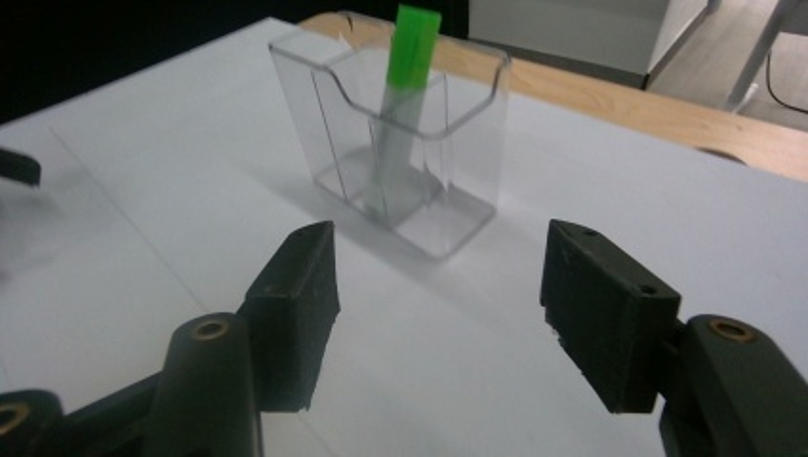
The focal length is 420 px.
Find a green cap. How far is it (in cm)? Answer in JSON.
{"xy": [416, 21], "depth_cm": 21.1}
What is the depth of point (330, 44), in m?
0.25
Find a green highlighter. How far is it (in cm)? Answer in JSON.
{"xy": [393, 193], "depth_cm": 23.0}
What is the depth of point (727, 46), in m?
1.75
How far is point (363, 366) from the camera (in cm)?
20.2
